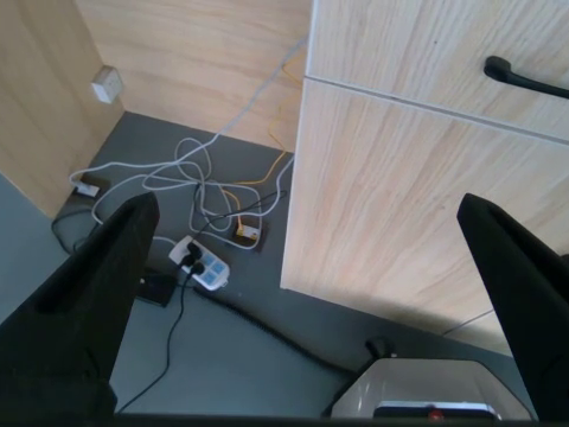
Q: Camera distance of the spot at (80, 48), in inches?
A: About 40.3 inches.
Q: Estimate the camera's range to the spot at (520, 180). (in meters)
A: Roughly 0.459 meters from the viewpoint.
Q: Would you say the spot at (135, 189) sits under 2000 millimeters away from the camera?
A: yes
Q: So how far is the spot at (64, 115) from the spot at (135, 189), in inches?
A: Around 10.4 inches.
